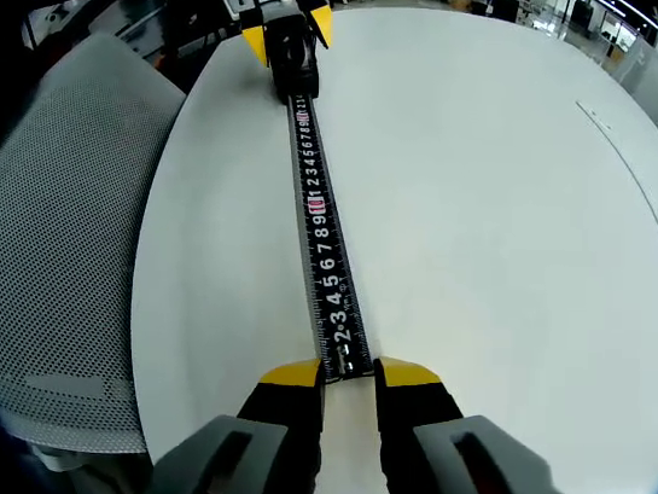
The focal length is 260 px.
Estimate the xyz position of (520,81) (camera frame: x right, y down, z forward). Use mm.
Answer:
(265, -231, 224)

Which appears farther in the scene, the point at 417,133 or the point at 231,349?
the point at 417,133

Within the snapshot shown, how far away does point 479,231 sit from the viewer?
147 mm

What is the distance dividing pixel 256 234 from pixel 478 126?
0.701 feet

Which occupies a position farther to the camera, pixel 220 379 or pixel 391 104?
pixel 391 104

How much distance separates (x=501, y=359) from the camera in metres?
0.113

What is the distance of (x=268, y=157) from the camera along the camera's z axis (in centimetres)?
19.8

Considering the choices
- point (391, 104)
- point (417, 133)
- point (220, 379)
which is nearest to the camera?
point (220, 379)

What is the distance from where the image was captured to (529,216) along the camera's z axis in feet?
0.478

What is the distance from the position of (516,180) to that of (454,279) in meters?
0.106

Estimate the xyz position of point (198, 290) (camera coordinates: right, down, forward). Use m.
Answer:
(-0.089, 0.030, 0.157)

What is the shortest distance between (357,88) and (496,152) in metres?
0.152

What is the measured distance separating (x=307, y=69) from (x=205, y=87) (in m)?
0.197

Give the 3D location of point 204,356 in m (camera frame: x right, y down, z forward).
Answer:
(-0.079, 0.069, 0.137)

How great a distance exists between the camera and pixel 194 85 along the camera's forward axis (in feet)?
1.005

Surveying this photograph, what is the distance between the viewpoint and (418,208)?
160mm

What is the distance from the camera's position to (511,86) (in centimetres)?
21.8

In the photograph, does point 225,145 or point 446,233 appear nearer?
point 446,233

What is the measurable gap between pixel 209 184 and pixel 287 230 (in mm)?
91

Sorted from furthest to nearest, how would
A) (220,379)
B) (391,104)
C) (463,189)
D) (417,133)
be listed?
(391,104), (417,133), (463,189), (220,379)

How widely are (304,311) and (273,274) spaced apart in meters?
0.031

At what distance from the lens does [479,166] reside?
169 mm

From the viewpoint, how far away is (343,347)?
11.7cm
